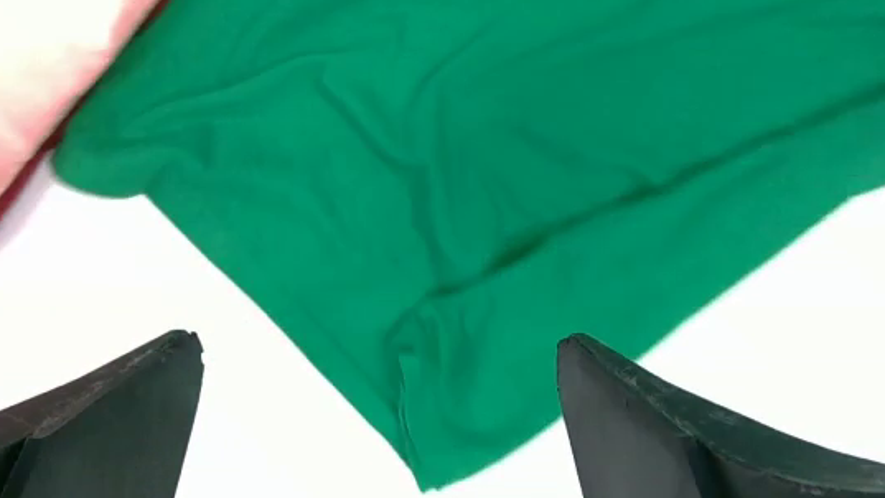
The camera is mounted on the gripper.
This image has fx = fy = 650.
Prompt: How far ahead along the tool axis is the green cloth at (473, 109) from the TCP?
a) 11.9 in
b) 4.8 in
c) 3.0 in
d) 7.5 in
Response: d

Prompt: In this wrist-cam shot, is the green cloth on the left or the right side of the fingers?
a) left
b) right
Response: b

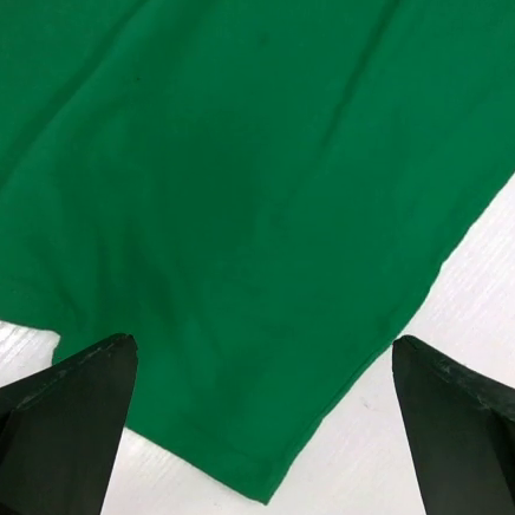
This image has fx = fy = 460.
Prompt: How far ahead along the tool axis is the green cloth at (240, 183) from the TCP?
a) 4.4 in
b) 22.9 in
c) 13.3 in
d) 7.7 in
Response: a

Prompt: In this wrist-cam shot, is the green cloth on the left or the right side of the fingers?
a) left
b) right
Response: a

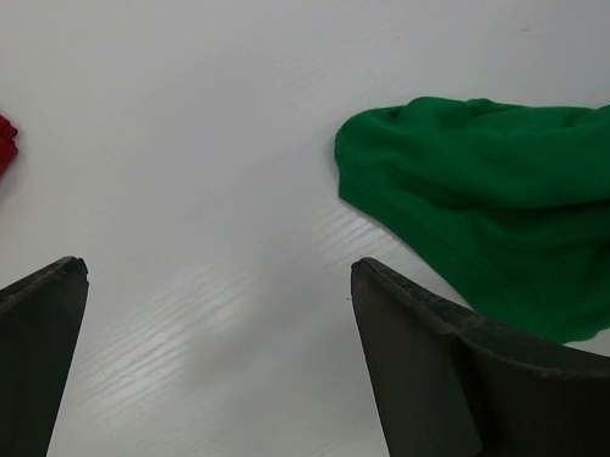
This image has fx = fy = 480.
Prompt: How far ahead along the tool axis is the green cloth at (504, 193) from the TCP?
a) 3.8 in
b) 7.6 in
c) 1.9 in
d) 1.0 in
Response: a

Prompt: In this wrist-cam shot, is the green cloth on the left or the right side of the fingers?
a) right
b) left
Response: a

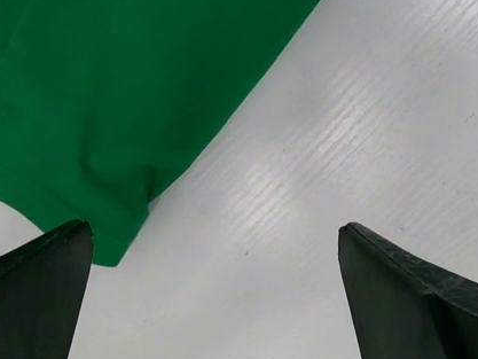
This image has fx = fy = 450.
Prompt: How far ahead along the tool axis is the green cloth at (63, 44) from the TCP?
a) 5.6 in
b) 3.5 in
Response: b

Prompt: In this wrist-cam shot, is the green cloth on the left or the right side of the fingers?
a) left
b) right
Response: a

